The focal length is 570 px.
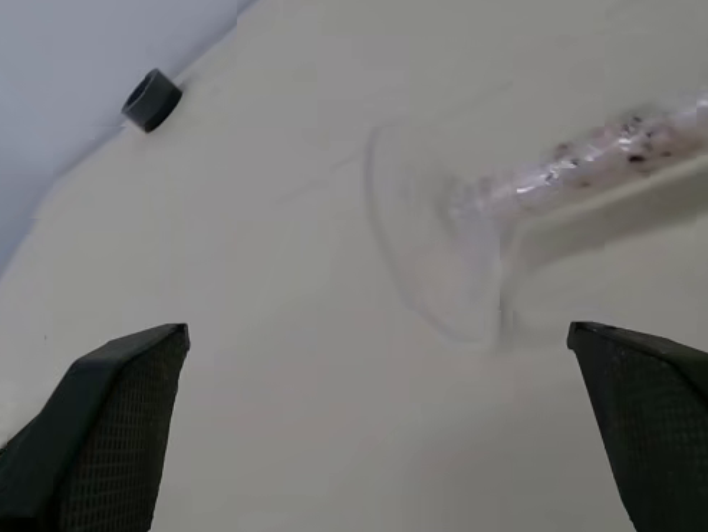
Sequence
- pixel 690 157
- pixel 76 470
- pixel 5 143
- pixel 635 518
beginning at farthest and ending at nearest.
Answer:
pixel 5 143 > pixel 690 157 > pixel 635 518 > pixel 76 470

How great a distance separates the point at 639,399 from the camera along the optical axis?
0.082m

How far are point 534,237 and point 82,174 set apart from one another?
69.9 cm

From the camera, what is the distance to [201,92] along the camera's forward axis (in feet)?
1.788

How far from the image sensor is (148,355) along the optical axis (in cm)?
8.0

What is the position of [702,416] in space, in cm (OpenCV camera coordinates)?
(4.1, 1.8, 6.9)

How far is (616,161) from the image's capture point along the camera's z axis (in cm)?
16.2

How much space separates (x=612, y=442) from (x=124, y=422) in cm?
7.2

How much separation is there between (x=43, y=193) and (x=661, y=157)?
0.917m

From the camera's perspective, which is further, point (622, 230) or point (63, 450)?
point (622, 230)

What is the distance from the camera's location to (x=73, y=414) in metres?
0.063

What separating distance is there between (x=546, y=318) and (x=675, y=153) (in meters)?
0.055

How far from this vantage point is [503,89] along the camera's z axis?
0.232m

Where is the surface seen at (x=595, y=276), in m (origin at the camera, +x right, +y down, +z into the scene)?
(0.067, 0.003, 0.162)

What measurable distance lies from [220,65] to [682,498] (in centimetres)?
55.1

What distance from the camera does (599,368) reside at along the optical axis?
94 millimetres

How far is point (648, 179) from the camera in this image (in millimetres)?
167

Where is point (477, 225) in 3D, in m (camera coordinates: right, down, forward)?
(0.042, -0.014, 0.199)

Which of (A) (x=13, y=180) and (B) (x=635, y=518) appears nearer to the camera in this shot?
(B) (x=635, y=518)

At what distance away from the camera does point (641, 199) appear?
0.539 ft

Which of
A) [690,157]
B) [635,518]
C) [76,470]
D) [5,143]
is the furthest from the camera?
[5,143]

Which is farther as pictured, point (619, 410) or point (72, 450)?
point (619, 410)

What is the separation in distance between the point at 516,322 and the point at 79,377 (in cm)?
13.0
